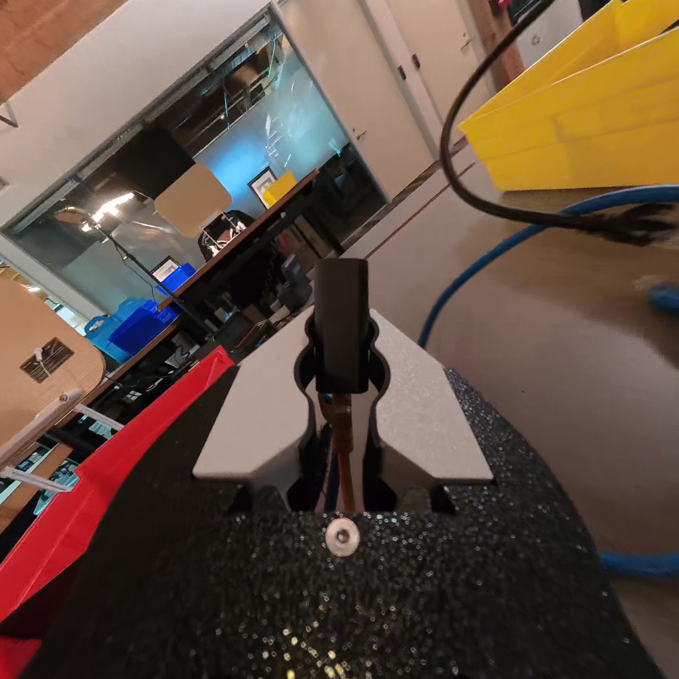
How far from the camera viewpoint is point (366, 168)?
3865 mm

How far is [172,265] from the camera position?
2441 millimetres

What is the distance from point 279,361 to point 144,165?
5.636 feet

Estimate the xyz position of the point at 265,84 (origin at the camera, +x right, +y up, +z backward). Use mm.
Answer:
(-861, 2980, -3327)

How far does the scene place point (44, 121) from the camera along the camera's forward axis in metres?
2.786

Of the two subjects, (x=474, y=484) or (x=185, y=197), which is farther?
(x=185, y=197)

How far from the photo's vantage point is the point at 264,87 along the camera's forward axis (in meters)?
3.333

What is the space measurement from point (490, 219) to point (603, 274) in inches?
7.74

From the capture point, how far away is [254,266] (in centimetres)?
177.1

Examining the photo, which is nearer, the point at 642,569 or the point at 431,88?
the point at 642,569

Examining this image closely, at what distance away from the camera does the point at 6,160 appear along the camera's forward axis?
278.7cm

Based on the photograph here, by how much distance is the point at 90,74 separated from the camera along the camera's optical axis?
2.790 metres

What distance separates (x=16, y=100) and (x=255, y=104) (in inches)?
87.34

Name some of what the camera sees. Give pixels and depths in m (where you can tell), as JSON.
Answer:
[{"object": "orange-brown cord", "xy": [343, 452]}, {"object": "switch", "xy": [341, 323], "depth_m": 0.105}, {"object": "brown bench", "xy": [533, 367], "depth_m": 0.181}]

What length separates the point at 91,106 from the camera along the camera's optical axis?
9.383 ft

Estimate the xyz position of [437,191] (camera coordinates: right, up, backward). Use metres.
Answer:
(0.206, 0.310, -0.596)

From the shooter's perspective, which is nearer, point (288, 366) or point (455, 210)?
point (288, 366)

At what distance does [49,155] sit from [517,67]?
15.312 feet
